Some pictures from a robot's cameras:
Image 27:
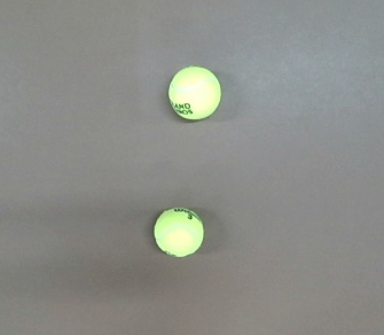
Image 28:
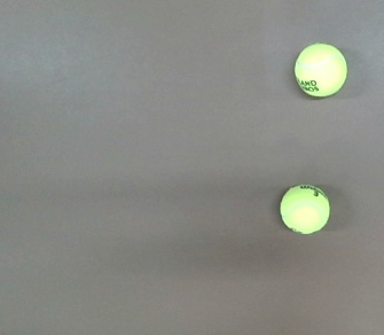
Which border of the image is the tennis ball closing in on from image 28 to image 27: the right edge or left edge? left edge
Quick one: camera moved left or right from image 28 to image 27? right
